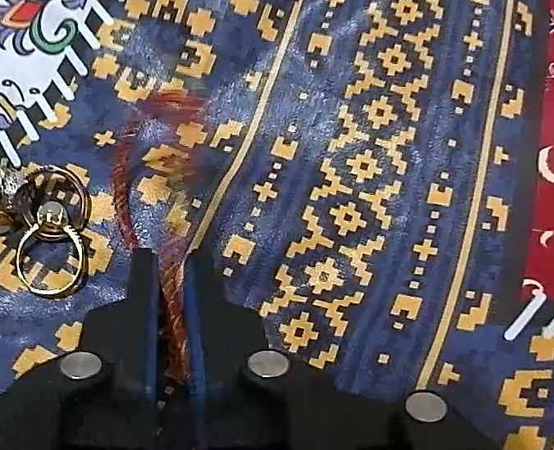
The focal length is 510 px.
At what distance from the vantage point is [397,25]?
15.2 cm

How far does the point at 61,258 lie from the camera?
126 millimetres

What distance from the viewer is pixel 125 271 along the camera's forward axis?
127mm

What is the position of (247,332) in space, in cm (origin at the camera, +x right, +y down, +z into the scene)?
(-0.5, 2.0, 9.4)

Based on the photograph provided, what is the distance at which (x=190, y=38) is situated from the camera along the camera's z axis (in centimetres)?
15.3

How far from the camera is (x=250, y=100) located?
0.154 metres

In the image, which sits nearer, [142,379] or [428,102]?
[142,379]

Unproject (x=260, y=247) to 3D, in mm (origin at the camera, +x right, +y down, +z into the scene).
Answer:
(-4, 6, 136)

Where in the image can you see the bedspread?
(383, 90)

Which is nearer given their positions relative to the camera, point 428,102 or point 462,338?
point 462,338

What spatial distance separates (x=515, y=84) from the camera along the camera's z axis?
0.496 ft

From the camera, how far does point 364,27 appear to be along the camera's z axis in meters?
0.152

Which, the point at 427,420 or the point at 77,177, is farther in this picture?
the point at 77,177

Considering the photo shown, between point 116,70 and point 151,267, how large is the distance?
0.077 meters

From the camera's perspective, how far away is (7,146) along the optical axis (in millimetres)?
137

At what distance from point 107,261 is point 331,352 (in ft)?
0.207

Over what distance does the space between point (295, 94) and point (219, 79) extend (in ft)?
0.080

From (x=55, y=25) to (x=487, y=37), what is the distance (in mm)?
151
